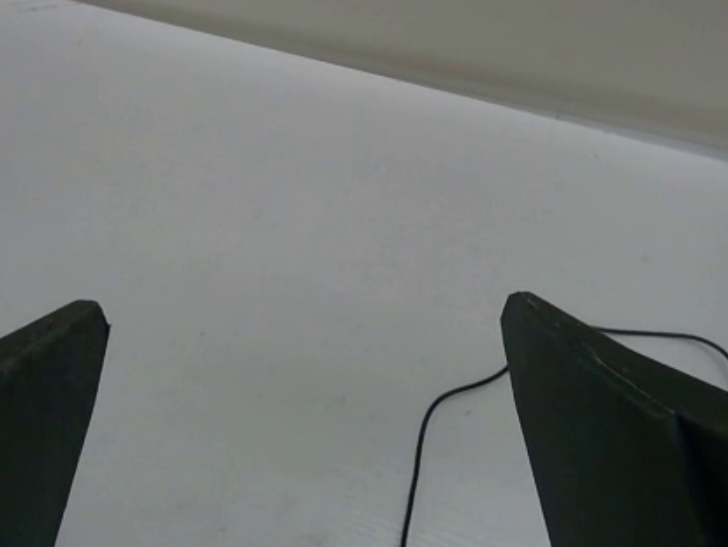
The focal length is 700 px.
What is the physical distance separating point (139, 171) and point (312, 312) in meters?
0.223

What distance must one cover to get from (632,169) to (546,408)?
0.564 metres

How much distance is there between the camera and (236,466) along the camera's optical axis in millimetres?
474

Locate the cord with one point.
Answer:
[412,502]

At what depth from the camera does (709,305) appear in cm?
55.4

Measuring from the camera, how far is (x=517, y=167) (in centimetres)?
63.6

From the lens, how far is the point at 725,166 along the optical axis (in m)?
0.640

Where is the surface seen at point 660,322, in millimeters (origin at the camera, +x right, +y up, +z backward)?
(225, -37, -545)

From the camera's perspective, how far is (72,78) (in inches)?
27.65

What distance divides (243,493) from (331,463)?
0.061 metres

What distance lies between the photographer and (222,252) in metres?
0.576

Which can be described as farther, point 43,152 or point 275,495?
point 43,152

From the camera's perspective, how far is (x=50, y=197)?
0.607m

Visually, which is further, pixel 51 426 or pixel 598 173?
pixel 598 173

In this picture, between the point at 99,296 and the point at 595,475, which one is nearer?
the point at 595,475

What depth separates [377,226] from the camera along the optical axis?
594 millimetres

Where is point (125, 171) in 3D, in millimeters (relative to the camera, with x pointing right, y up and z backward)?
(-221, 94, -627)

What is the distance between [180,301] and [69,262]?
10.6 cm
